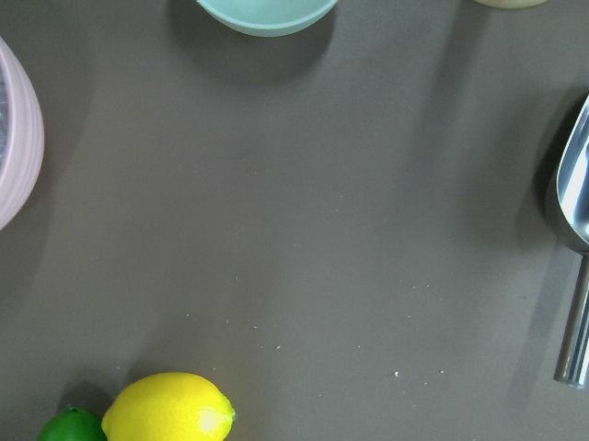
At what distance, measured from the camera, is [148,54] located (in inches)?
13.63

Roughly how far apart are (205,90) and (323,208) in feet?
0.445

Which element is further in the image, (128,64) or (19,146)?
(128,64)

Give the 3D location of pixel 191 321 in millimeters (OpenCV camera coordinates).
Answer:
(-84, 83, 346)

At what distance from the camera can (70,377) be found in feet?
1.131

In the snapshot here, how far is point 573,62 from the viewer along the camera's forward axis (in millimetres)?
349

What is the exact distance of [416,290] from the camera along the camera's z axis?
0.348 metres

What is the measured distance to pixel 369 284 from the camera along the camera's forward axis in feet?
1.139

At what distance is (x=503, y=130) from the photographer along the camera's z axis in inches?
13.72

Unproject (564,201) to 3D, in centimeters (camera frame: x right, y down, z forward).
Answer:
(20.4, -1.3, 32.1)

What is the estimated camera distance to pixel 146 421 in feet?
0.934

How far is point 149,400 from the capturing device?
0.956ft

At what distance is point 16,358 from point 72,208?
0.131 meters

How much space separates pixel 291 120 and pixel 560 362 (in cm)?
26.8

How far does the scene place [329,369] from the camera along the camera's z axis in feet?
1.138

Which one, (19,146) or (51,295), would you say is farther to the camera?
(51,295)

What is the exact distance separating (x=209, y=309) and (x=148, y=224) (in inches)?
3.34

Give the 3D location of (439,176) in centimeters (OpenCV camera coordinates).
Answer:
(11.8, -3.5, 34.8)

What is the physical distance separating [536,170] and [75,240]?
381 mm

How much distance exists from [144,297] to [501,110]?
32.8 centimetres
